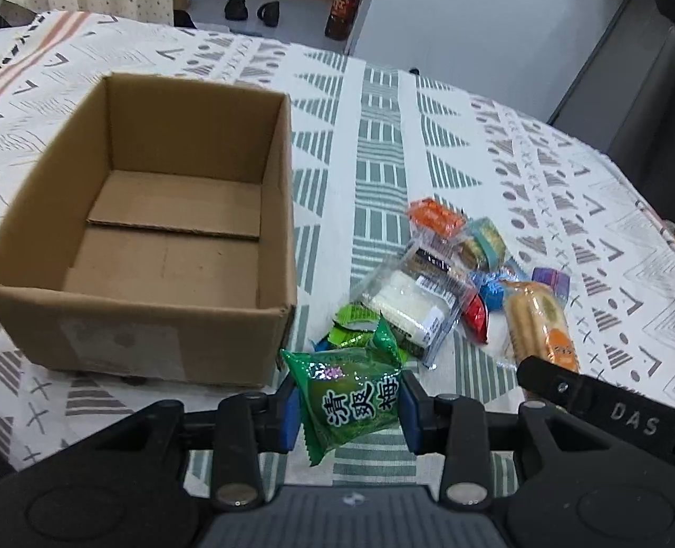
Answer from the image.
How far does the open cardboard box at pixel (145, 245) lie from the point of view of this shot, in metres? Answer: 0.268
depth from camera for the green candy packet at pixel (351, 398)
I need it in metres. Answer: 0.127
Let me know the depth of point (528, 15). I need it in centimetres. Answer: 113.5
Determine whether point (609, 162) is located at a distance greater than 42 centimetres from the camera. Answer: yes
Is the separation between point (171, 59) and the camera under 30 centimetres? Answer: no
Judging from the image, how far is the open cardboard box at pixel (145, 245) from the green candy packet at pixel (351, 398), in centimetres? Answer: 21.4
